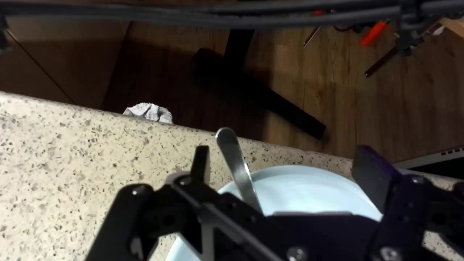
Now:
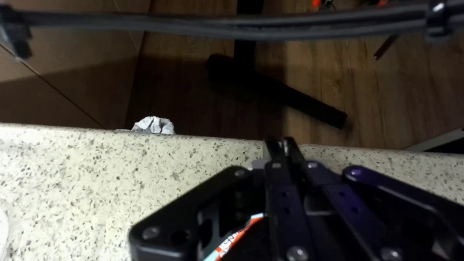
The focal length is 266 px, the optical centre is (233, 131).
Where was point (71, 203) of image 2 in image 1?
[59, 188]
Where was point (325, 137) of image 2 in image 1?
[302, 146]
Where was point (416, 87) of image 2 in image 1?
[390, 109]
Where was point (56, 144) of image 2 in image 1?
[46, 120]
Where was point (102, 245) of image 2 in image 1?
[91, 237]
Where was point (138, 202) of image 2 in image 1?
hidden
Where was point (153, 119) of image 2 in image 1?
[150, 106]
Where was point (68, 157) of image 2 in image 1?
[59, 136]
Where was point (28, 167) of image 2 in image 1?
[10, 142]
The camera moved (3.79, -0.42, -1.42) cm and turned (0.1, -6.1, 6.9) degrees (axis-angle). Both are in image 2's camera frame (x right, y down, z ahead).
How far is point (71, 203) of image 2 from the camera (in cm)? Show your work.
Match in image 1: (59, 188)
Lens distortion: small
Corrected for the turn = (59, 188) rotated by (-0.1, 6.1, -6.9) degrees = (104, 203)
Shift in x = 104 - 71 = 33 px
Pixels from centre = 104 - 233 = -129 px
Depth = (focal length * move right - pixels from centre * move ahead) / shift = (266 * 3.79 - (-129) * (-1.42)) / 33 = (1008.14 - 183.18) / 33 = 824.96 / 33 = 25.0 cm
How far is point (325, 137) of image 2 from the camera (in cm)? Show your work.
Match in image 1: (302, 146)
Lens distortion: small
Corrected for the turn = (302, 146) rotated by (-0.1, 6.1, -6.9) degrees = (335, 137)
Shift in x = 335 - 325 = 10 px
Pixels from centre = 335 - 233 = 102 px
Depth = (focal length * move right - pixels from centre * move ahead) / shift = (266 * 3.79 - 102 * (-1.42)) / 10 = (1008.14 - (-144.84)) / 10 = 1152.98 / 10 = 115.3 cm
